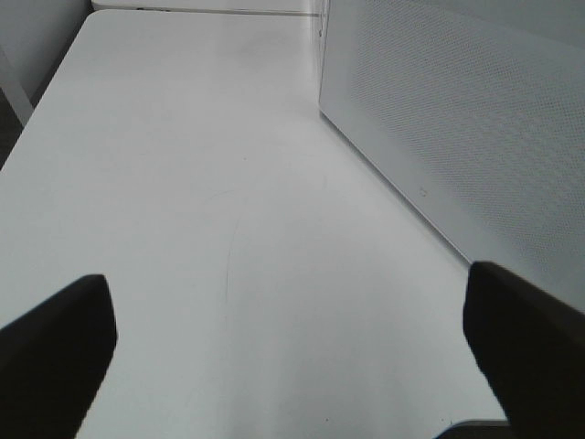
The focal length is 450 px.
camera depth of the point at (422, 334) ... 0.355 m
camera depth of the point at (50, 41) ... 0.623 m
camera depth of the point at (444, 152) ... 0.370 m
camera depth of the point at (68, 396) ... 0.098 m
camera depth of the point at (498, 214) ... 0.342 m
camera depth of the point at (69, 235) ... 0.409 m
